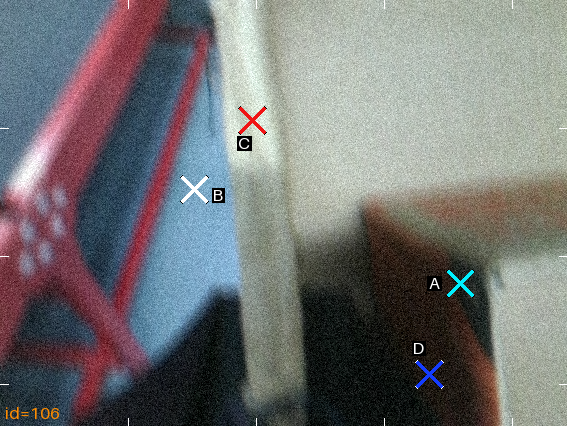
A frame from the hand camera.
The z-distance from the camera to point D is 155 millimetres.
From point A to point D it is 72 millimetres.
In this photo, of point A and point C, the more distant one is point A.
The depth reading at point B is 1113 millimetres.
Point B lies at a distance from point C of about 1054 millimetres.
